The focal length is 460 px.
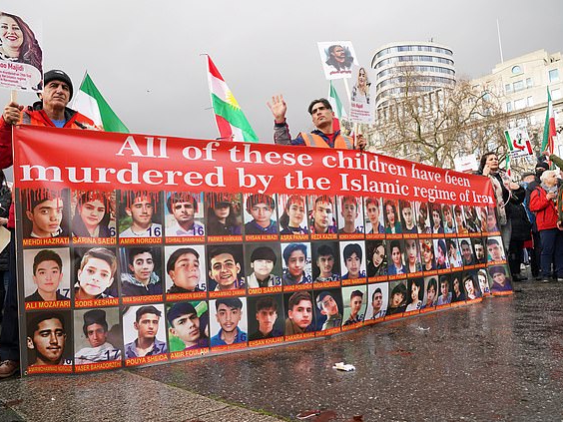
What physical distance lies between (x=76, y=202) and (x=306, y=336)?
2.13 m

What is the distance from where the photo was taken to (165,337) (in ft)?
10.9

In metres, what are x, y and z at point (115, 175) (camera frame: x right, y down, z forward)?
(-1.24, -0.27, 3.40)

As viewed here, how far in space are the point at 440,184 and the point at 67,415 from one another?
477 centimetres

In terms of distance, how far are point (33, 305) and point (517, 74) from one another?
9115 cm

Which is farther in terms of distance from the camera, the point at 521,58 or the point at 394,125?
the point at 521,58

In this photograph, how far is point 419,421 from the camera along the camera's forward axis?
2095 millimetres

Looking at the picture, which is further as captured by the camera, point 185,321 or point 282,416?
point 185,321

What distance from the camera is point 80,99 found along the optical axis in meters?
7.38

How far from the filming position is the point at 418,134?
33.6m

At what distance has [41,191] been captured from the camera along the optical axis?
3.20 metres

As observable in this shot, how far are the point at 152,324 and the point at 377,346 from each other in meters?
1.73

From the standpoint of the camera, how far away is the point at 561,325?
4.06 meters

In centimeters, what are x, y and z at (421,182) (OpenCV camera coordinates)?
(164, -34, 541)

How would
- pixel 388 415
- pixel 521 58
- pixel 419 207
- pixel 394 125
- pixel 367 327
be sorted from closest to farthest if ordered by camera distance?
pixel 388 415 → pixel 367 327 → pixel 419 207 → pixel 394 125 → pixel 521 58

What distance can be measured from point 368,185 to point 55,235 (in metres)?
2.88

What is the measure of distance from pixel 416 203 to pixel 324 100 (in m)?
1.57

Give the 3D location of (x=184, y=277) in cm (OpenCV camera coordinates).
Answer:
(-74, 51, 347)

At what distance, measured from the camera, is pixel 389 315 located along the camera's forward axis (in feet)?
15.2

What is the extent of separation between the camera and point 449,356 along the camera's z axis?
3.21 meters

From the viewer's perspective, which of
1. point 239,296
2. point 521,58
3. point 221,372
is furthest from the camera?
point 521,58

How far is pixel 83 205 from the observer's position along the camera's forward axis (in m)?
3.28

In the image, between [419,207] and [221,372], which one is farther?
[419,207]
